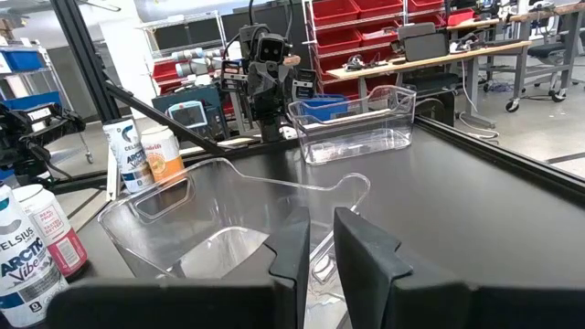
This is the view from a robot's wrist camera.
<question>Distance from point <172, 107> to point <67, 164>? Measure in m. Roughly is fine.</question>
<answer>About 2.08 m.</answer>
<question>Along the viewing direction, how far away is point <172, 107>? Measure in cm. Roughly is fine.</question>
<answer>About 252 cm.</answer>
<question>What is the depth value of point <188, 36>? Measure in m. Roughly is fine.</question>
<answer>About 3.62 m.</answer>
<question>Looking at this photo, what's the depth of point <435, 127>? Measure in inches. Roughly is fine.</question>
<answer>About 26 in.</answer>
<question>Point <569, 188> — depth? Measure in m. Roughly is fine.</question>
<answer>About 0.39 m.</answer>
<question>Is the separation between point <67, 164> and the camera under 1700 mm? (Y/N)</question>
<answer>N.</answer>
